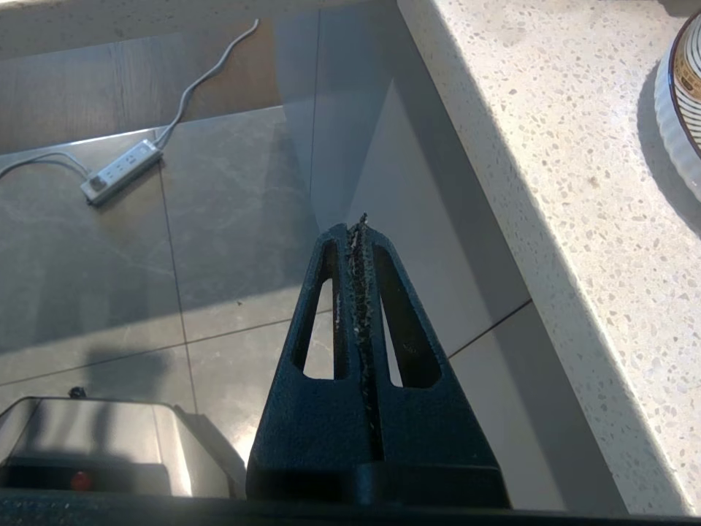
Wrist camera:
Measured from the camera, the power strip at (121, 172) is 106.4 cm away.
Measured from the camera, the spot at (268, 47) is 130.9 cm away.
Measured from the camera, the spot at (273, 193) is 113.4 cm away.
Measured from the camera, the spot at (480, 372) is 41.9 cm away.
